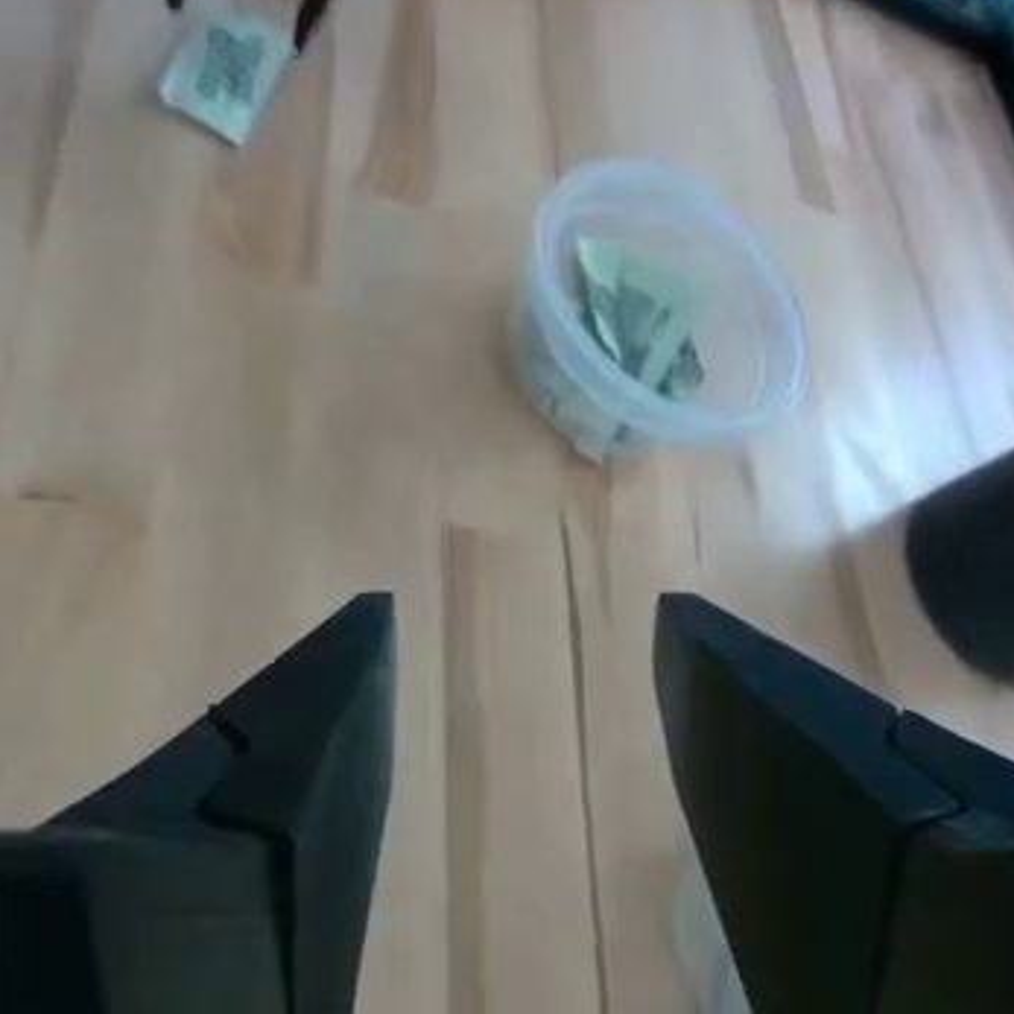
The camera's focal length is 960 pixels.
Hey, how wide's the green-and-white packet near (217, 83)?

A grasp on the green-and-white packet near (217, 83) requires a jaw opening of about 34 mm.

How far away does the green-and-white packet near (217, 83) sit from the point where this was shot?

The green-and-white packet near (217, 83) has a depth from the camera of 337 mm.

